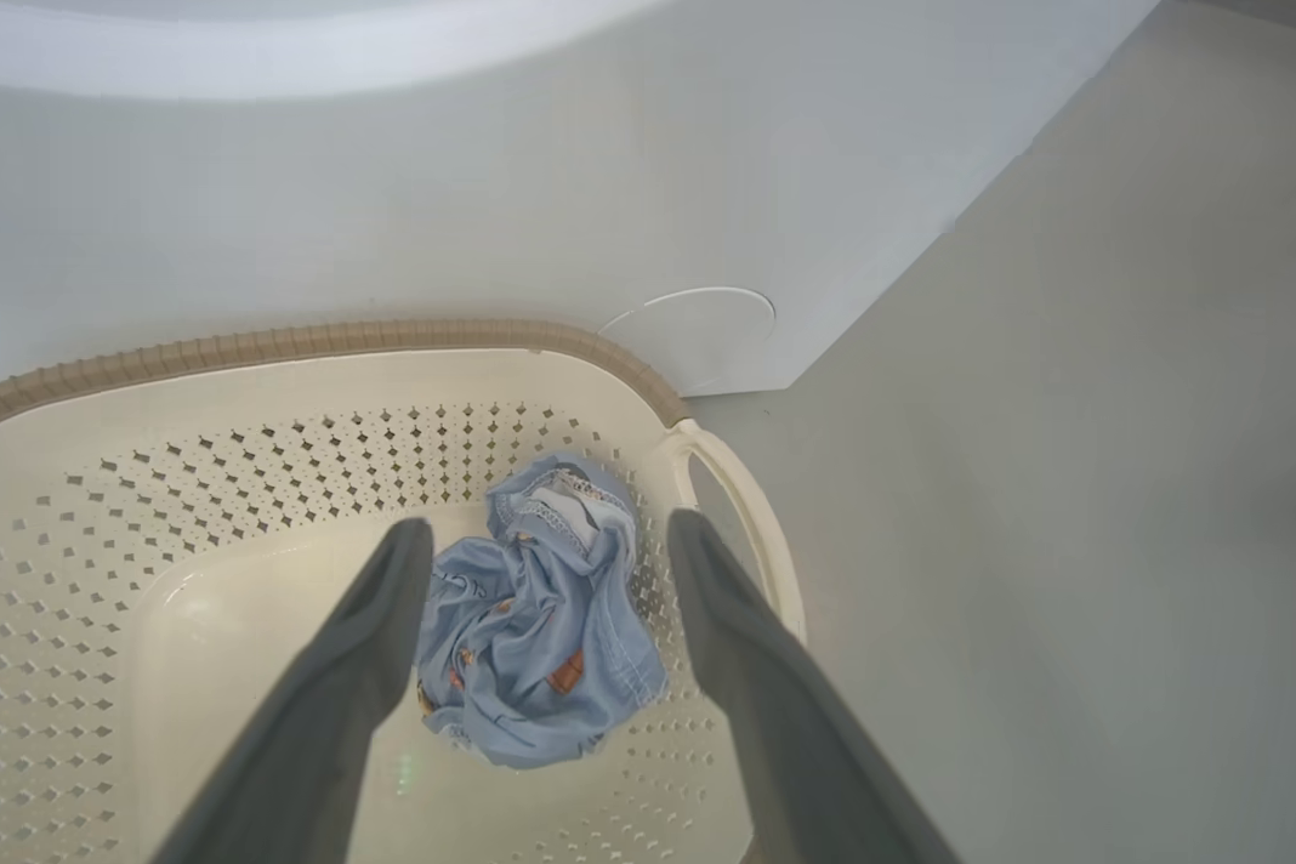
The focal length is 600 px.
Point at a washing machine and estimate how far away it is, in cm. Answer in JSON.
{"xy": [277, 206], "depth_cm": 18.9}
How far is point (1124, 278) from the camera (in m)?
0.545
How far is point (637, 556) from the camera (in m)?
0.257
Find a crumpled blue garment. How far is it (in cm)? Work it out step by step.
Position in the image: (534, 630)
Edges: (503, 480), (557, 763)
Size in pixels = √((557 - 503)² + (763 - 480)²) = 288 px
Real size ≈ 11.5 cm
Depth = focal length × real size / size in pixels = 600 × 11.5 / 288 = 24.0 cm
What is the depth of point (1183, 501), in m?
0.440
